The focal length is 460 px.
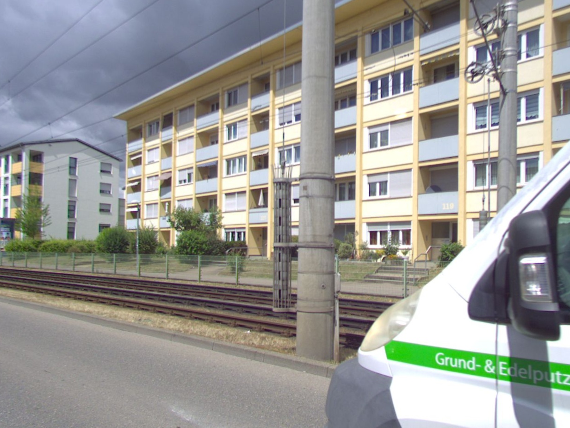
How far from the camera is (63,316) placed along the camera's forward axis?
9.28m

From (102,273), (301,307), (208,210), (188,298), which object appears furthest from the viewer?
(208,210)

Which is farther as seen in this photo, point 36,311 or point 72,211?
point 72,211

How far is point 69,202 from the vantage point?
6127 cm

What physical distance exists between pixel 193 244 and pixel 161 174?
52.5 feet

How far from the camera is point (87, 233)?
62.6 metres

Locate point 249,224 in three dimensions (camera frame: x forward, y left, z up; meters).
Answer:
(33.30, 2.65, -0.77)

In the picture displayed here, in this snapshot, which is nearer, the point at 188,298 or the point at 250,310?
the point at 250,310

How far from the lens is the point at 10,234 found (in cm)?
4786

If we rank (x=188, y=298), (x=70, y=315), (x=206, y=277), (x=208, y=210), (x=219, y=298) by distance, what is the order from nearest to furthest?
1. (x=70, y=315)
2. (x=188, y=298)
3. (x=219, y=298)
4. (x=206, y=277)
5. (x=208, y=210)

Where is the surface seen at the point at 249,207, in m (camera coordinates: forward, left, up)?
(33.41, 2.65, 0.43)

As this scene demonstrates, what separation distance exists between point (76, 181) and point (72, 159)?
2.87 meters

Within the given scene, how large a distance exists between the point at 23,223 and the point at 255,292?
4463 centimetres

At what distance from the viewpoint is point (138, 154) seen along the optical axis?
49.8 metres

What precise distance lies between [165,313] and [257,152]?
2323 centimetres

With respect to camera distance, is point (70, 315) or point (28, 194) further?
point (28, 194)

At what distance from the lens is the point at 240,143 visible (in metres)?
34.9

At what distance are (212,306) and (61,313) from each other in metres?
3.81

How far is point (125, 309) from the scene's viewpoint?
10.9m

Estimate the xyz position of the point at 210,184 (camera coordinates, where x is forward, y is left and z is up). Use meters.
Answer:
(37.31, 6.03, 2.26)

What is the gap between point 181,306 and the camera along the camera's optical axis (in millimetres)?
12380

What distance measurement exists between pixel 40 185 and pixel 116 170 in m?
10.4

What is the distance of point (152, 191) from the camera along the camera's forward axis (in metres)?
45.4
